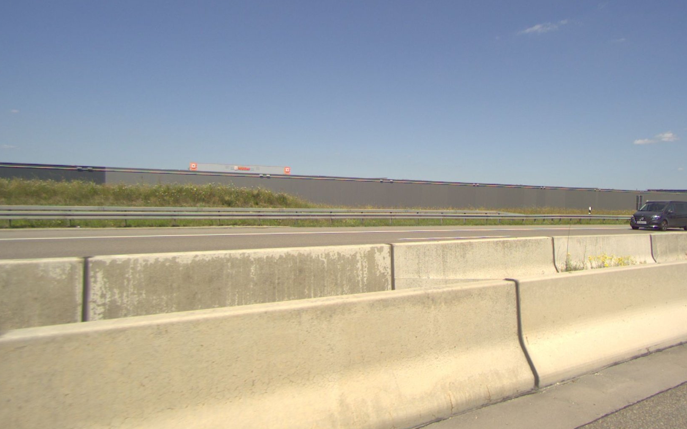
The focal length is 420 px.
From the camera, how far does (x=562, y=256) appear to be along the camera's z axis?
24.6 feet

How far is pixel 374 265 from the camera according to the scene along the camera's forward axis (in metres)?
5.60

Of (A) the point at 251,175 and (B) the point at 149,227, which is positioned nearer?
(B) the point at 149,227

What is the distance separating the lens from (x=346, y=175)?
2847 inches

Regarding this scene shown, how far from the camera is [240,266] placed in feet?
15.8

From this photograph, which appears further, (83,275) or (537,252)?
(537,252)

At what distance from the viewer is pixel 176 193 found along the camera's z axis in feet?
74.5

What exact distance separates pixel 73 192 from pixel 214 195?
6431 millimetres

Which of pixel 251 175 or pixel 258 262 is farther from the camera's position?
pixel 251 175

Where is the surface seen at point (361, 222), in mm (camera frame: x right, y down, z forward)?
(1085, 419, 24125)

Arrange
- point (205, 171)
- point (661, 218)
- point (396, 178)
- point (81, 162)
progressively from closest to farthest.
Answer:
point (661, 218)
point (81, 162)
point (205, 171)
point (396, 178)

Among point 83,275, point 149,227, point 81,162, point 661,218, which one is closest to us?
point 83,275

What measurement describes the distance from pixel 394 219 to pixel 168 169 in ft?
140

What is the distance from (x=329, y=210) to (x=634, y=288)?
75.0 feet

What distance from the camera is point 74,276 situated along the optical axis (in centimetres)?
408

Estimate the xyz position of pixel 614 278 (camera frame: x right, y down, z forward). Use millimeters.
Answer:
(2910, 663, 4305)

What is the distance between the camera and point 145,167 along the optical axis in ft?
191

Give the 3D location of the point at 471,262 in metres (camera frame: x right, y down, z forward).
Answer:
(2.00, 0.73, 6.43)

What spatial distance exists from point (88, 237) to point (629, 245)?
49.2 feet

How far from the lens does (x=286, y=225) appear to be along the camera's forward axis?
2029 centimetres

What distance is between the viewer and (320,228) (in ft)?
63.3

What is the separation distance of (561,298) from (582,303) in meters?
0.37

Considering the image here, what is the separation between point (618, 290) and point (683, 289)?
1.51m
